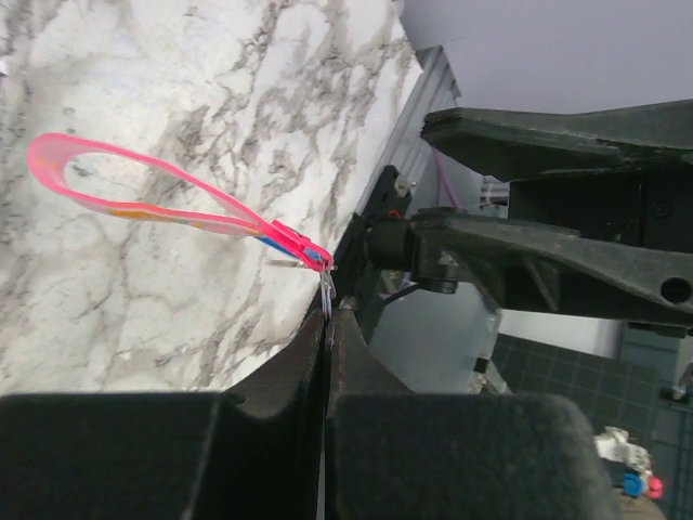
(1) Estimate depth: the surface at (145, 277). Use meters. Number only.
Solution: 0.312
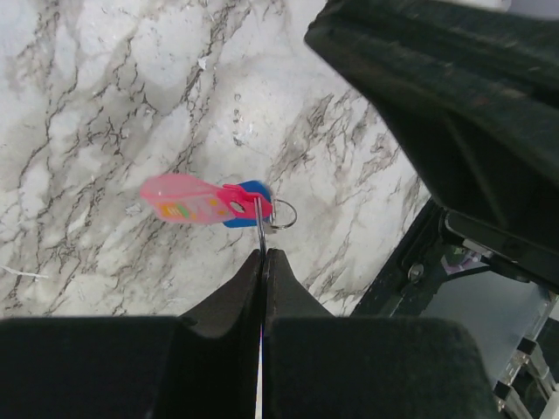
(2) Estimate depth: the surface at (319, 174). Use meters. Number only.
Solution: 0.343
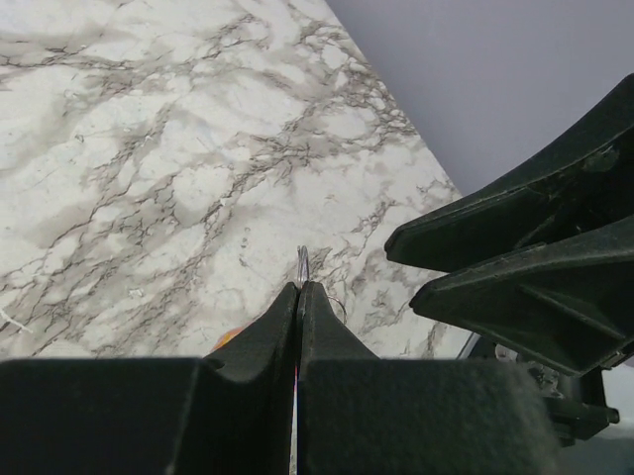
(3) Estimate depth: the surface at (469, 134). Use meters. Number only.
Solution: 0.625
